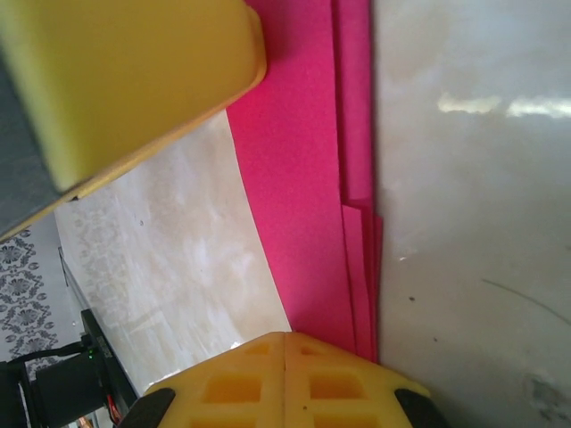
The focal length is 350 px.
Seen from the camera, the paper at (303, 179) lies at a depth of 3 in.
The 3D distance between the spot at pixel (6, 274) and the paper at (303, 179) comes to 26 in.
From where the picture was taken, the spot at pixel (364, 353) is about 3 in away.
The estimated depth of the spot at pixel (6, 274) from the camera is 22 in.
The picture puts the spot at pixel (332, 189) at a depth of 3 in.
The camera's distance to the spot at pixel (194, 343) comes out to 6 in.
